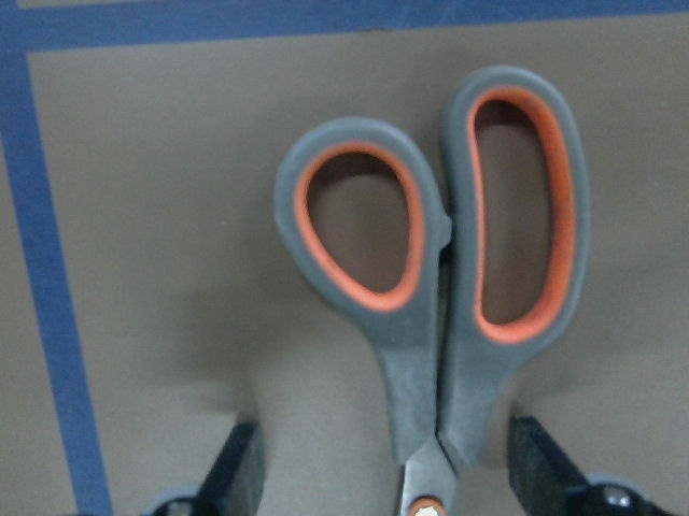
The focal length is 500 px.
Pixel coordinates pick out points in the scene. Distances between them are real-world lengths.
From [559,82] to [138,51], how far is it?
0.11 m

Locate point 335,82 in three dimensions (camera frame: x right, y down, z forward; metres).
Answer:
(-0.003, -0.045, 0.126)

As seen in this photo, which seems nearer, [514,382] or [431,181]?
[431,181]

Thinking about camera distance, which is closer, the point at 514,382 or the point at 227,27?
the point at 227,27

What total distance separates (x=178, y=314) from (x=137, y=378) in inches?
0.87

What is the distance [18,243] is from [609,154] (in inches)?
6.18

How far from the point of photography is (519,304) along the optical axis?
13.8 cm

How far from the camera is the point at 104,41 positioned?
0.397 feet

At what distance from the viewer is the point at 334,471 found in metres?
0.15

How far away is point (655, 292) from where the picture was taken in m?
0.14

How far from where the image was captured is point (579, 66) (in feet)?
0.42

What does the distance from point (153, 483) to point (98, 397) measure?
0.03 metres

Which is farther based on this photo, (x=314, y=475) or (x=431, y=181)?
(x=314, y=475)

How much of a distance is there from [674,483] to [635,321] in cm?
5.5

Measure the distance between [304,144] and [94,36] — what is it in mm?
57

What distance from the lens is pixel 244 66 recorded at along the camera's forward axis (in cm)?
12.4

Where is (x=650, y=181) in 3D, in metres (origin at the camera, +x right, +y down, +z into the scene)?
(0.082, -0.021, 0.135)

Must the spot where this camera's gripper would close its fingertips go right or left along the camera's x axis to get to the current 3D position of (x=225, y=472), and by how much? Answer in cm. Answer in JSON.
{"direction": "left", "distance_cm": 4.1}

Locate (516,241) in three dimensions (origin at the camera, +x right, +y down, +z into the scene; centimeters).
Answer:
(4.6, -0.5, 13.5)

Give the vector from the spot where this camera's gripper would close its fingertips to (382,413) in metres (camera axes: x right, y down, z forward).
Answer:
(-0.002, -0.014, -0.017)

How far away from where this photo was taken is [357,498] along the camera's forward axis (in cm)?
14.8

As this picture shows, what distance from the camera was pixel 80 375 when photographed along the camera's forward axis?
5.38 inches

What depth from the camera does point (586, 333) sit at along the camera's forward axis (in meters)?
0.14

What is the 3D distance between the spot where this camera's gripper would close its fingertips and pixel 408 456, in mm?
24
